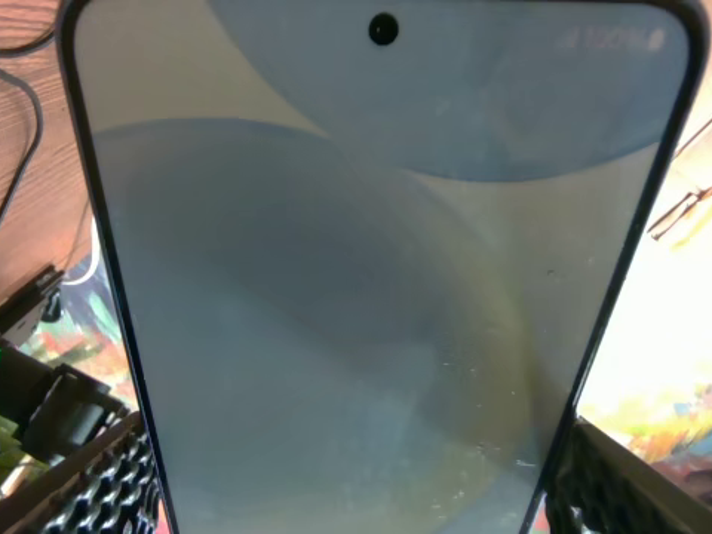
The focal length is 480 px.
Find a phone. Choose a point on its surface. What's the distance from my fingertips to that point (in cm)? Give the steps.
Where the fingertips would meet: pixel (330, 438), depth ≈ 9.5 cm
Phone: pixel (374, 163), depth ≈ 6.3 cm
Forward = object depth - fingertip depth = 6.3 - 9.5 = -3.2 cm
Right of the fingertips ≈ 0.6 cm
Down from the fingertips ≈ -4.7 cm
Distance = sqrt(forward^2 + right^2 + down^2) = sqrt((-3.2)^2 + 0.6^2 + (-4.7)^2) = 5.7 cm
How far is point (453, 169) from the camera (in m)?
0.063
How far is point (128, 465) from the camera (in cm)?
8.7
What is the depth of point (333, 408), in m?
0.081
